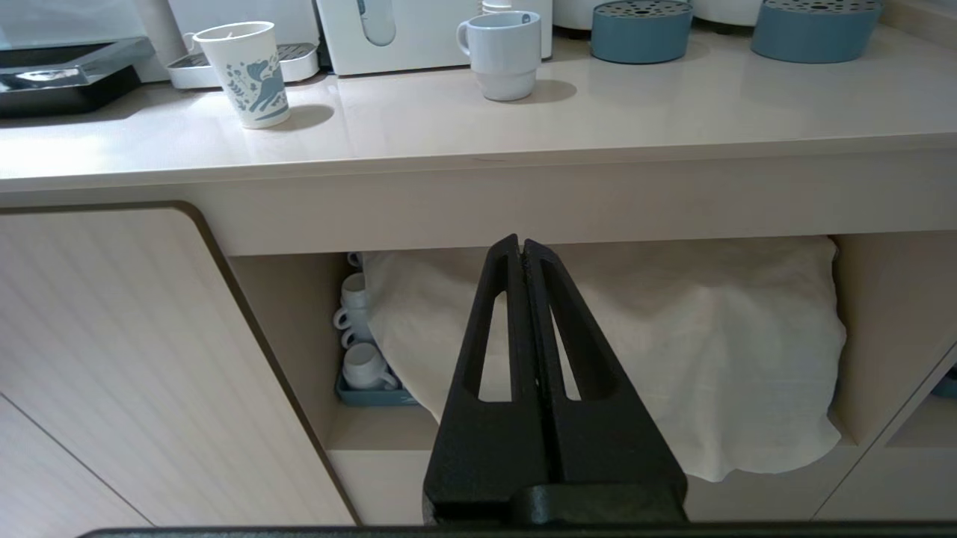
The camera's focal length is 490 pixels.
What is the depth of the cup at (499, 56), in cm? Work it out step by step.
Actual size ≈ 7.5 cm
Edge pixels: (468, 56), (540, 56)
Apparent size = 540 − 468 = 72 px
Distance from the camera = focal length × actual size ÷ apparent size = 490 × 7.5 ÷ 72 = 51.0 cm
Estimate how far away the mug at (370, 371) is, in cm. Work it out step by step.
Actual size ≈ 7.5 cm
Edge pixels: (370, 344), (370, 389)
Apparent size = 389 − 344 = 45 px
Distance from the camera = focal length × actual size ÷ apparent size = 490 × 7.5 ÷ 45 = 81.7 cm
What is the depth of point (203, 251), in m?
0.506
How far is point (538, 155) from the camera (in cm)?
43.5
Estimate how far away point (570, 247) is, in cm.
76.5
